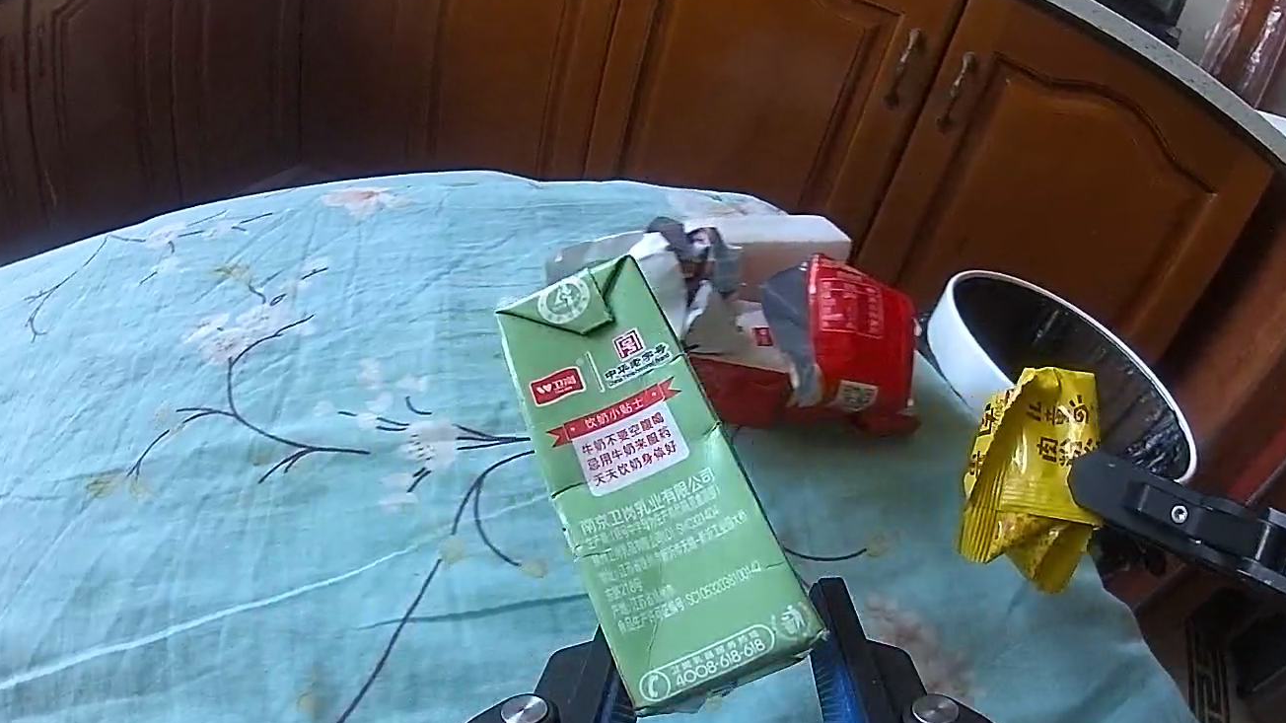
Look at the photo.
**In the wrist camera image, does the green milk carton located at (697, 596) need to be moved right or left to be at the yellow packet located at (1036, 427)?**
right

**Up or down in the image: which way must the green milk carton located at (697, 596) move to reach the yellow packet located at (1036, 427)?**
up

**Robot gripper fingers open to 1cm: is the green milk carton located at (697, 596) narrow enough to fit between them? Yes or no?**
no

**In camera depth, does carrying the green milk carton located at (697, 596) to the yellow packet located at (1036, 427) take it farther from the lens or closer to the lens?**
farther

